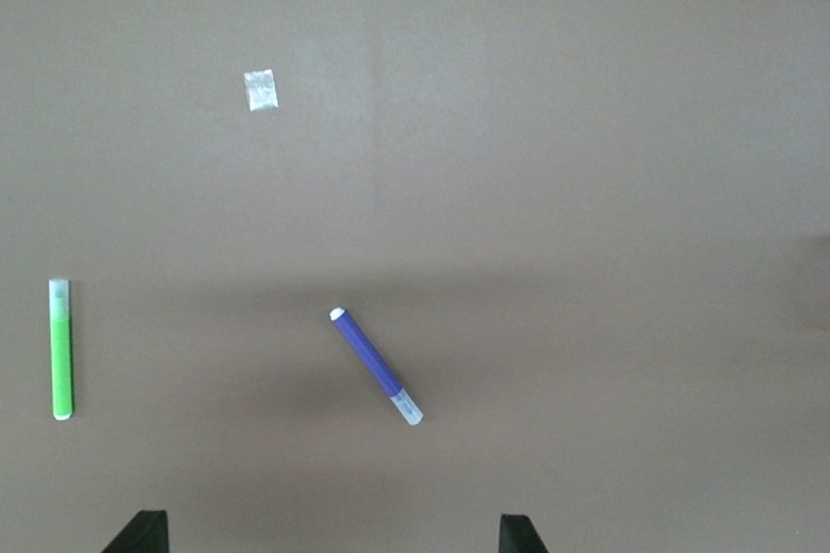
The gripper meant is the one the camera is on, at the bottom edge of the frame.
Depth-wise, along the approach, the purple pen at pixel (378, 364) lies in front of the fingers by 34.9 centimeters.
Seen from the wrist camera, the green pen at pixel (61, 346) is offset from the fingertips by 27.3 centimeters left.
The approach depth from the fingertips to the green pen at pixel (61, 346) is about 34.4 centimeters.
